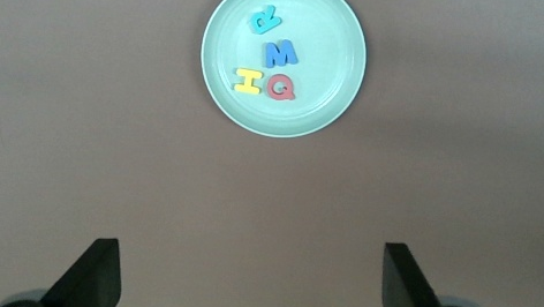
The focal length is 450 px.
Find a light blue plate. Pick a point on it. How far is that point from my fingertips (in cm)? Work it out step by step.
Where the fingertips would meet: at (252, 265), depth ≈ 16.4 cm
Light blue plate: at (320, 27), depth ≈ 55.5 cm
Ahead = object depth - fingertip depth = 55.5 - 16.4 = 39.1 cm
Right of the fingertips ≈ 6.1 cm
Down from the fingertips ≈ -14.8 cm
Distance = √(ahead² + right² + down²) = √(39.1² + 6.1² + (-14.8)²) = 42.2 cm
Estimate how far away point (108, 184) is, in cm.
61.1
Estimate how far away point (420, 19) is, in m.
0.558
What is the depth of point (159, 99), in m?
0.583
